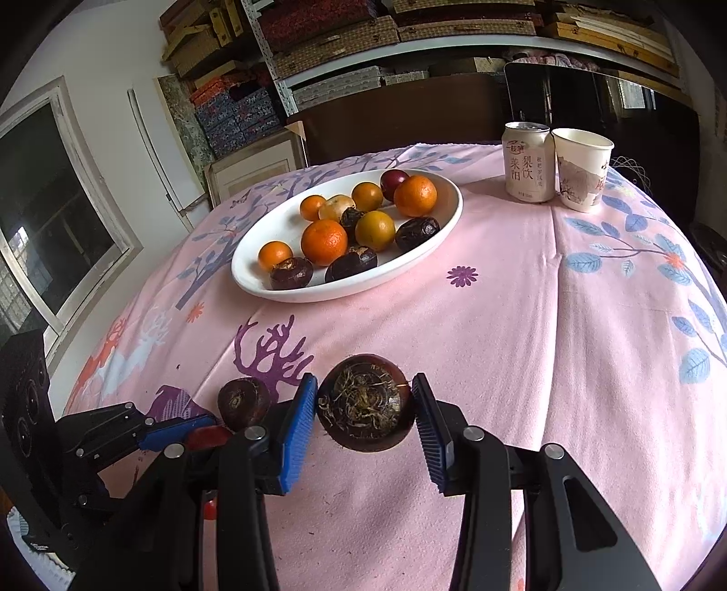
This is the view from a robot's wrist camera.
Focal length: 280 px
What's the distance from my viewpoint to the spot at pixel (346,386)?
4 in
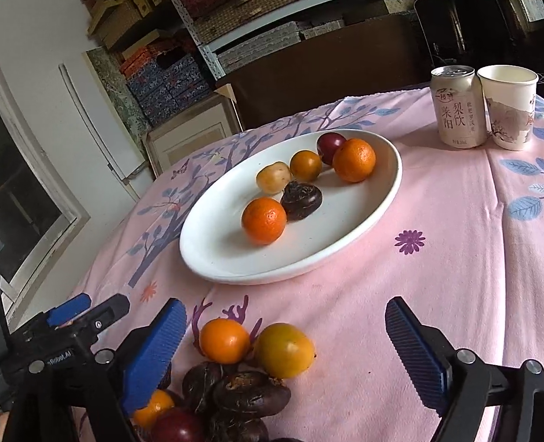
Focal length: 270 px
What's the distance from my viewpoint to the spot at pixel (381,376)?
5 in
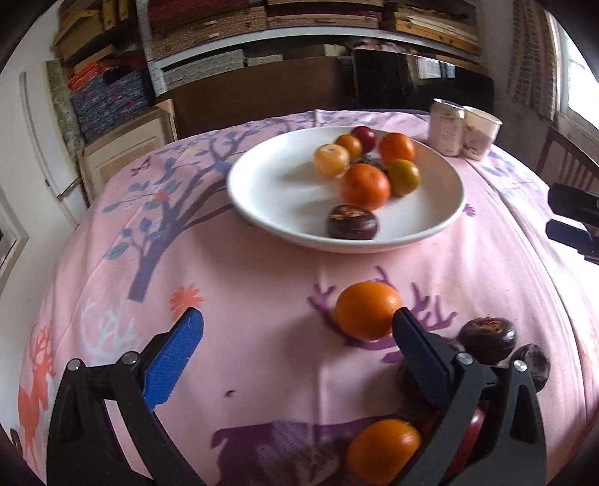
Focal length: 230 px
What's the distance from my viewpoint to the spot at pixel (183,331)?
3 in
